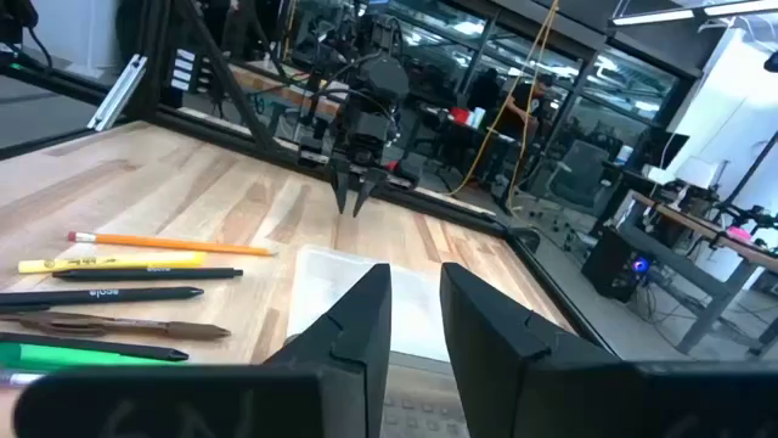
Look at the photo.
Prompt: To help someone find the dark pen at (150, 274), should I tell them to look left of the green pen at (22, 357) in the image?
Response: No

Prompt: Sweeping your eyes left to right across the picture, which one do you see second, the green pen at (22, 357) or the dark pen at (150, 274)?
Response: The dark pen

